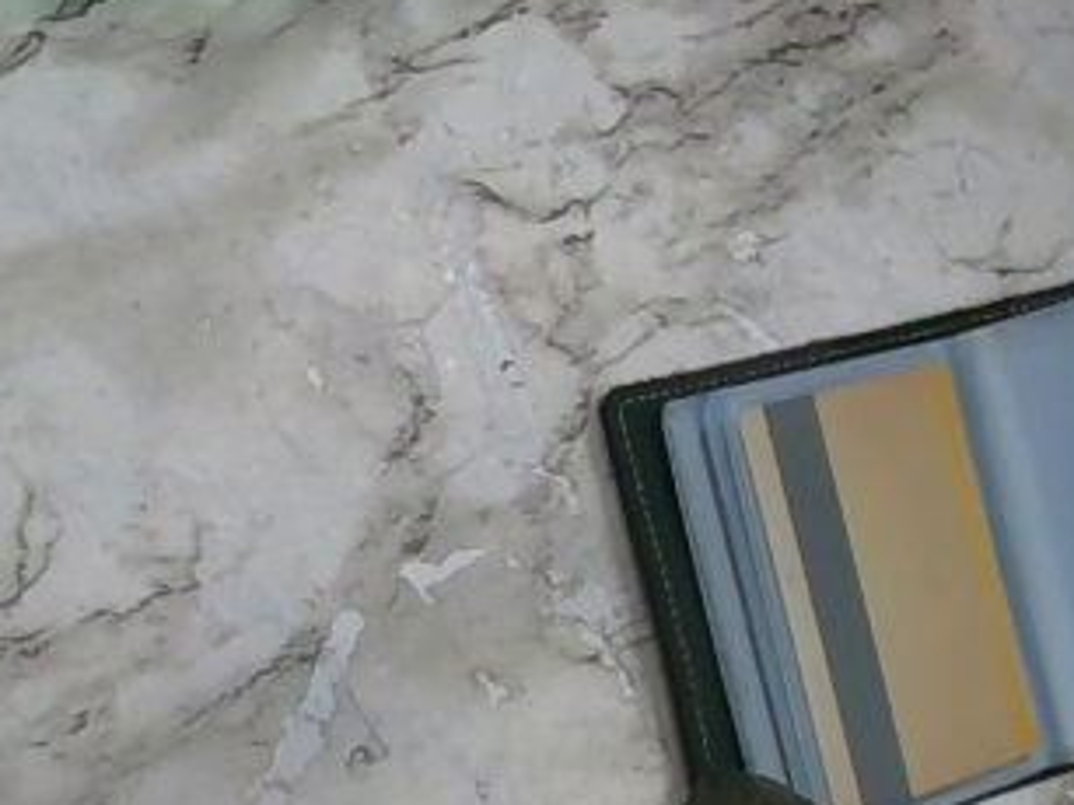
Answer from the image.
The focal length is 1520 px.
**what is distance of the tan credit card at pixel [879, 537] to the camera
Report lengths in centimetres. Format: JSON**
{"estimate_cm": 31.1}

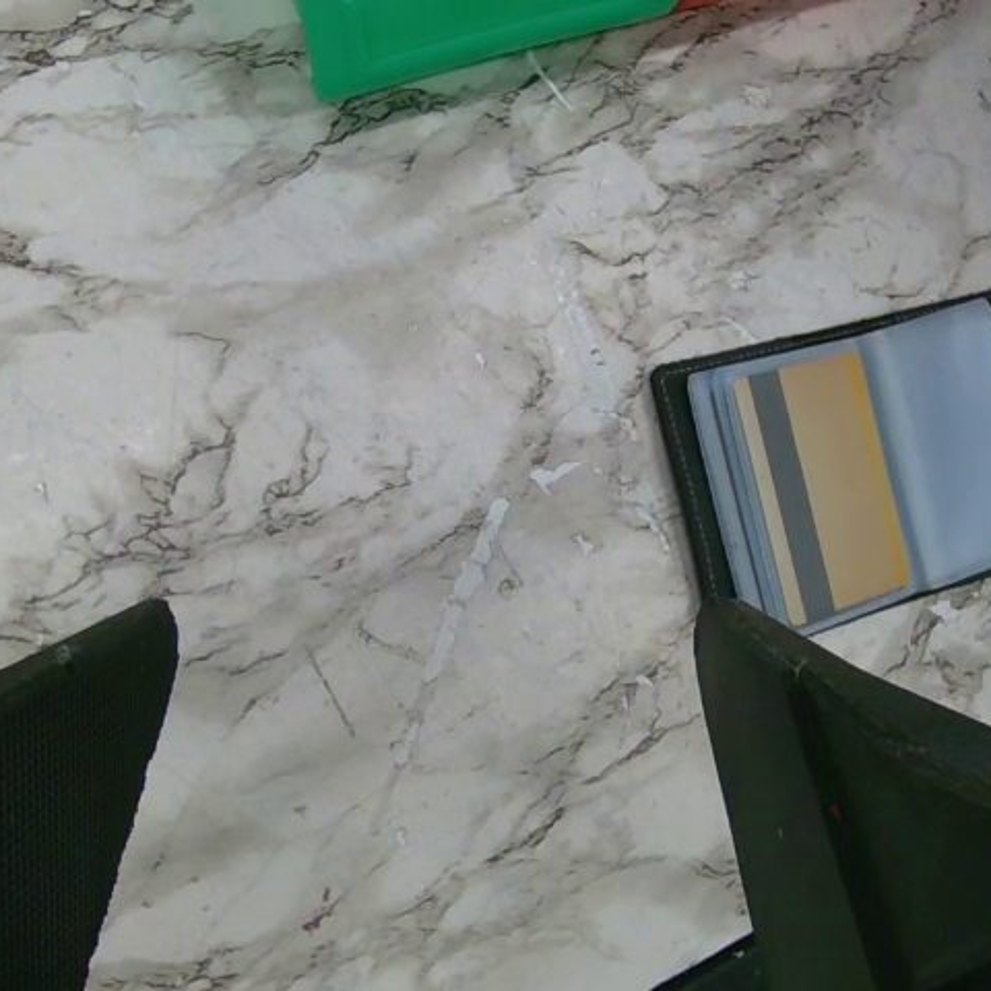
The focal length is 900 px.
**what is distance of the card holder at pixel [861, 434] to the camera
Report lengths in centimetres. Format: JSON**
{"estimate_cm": 31.4}

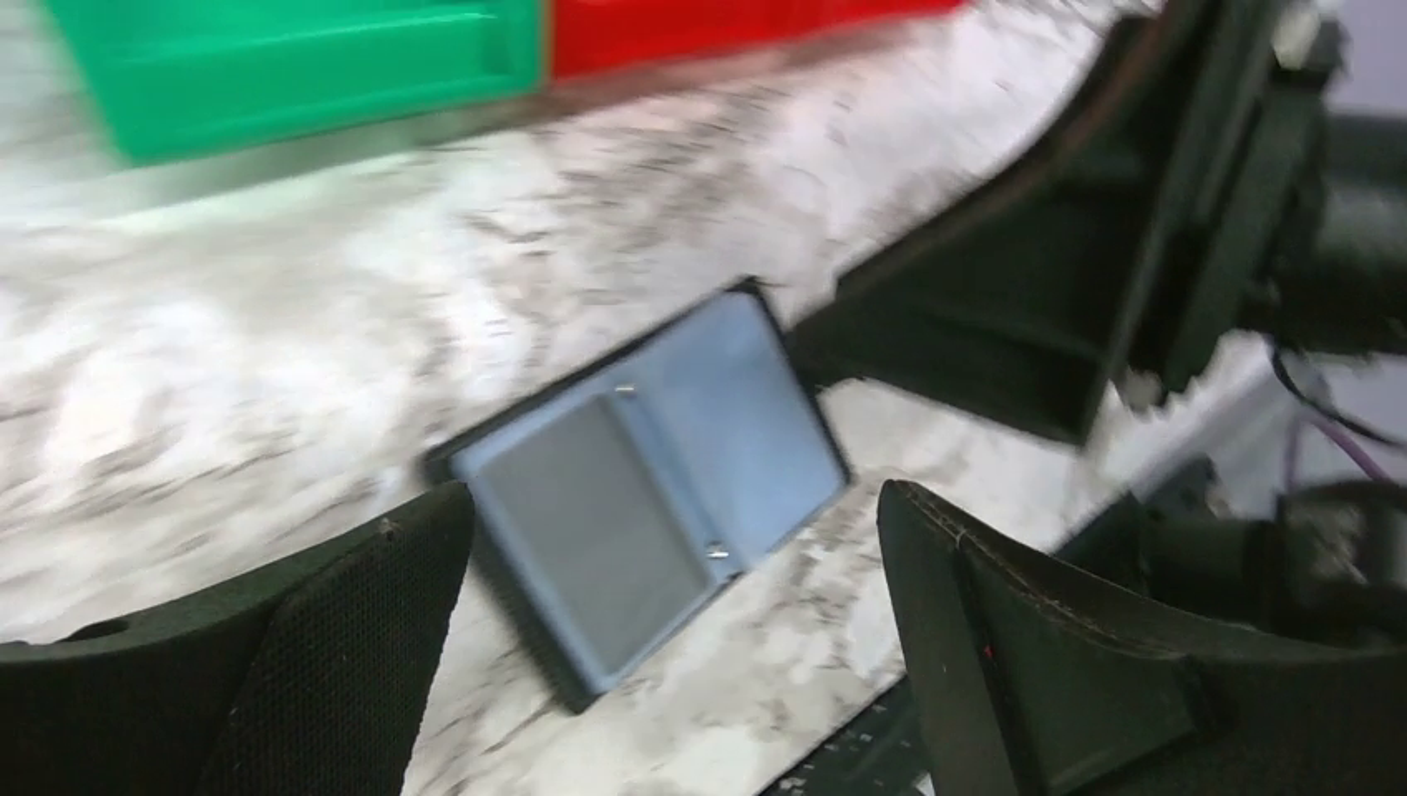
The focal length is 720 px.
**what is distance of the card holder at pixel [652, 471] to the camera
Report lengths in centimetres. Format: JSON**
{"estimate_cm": 26.7}

